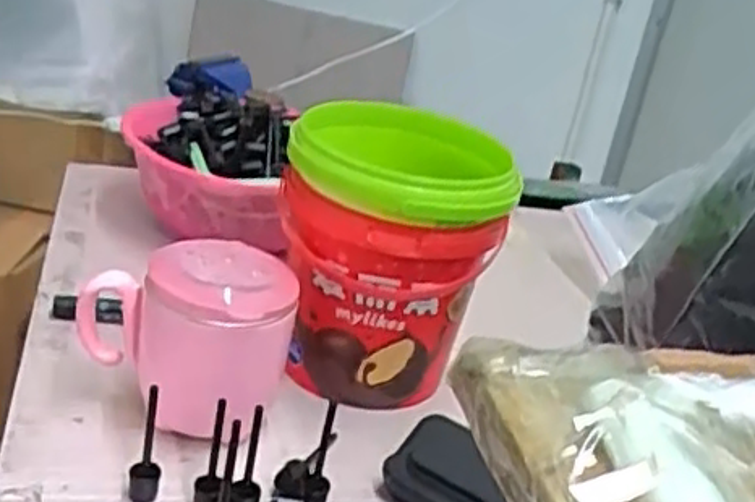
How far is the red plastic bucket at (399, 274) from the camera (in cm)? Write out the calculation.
Edges: (387, 102), (387, 410)
Physical size ≈ 18.7 cm
Size in pixels = 410 - 102 = 308 px
Focal length ≈ 940 px
Depth = focal length · physical size / size in pixels = 940 · 18.7 / 308 = 57.1 cm
